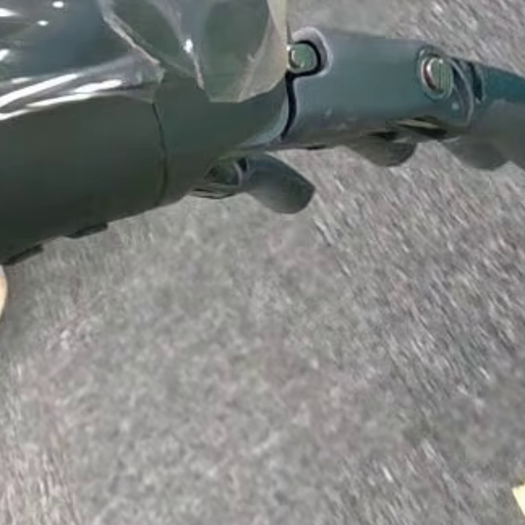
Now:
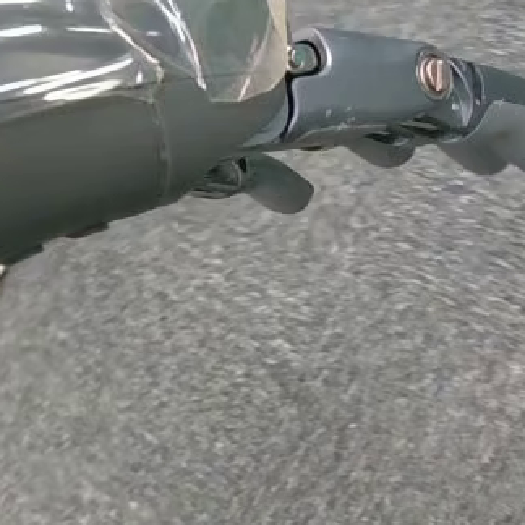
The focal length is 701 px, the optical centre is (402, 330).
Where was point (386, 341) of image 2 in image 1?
[464, 327]
